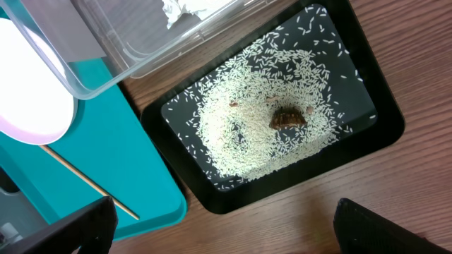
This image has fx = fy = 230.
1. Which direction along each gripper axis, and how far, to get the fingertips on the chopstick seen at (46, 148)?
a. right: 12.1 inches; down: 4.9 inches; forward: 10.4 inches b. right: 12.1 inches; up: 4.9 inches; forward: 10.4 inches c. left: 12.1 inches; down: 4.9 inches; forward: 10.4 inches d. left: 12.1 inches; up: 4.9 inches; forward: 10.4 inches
c. left: 12.1 inches; down: 4.9 inches; forward: 10.4 inches
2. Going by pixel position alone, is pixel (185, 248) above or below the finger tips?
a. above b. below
b. below
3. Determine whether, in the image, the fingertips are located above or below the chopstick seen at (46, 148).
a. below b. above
a. below
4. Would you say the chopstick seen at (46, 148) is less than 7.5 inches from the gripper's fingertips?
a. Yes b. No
b. No
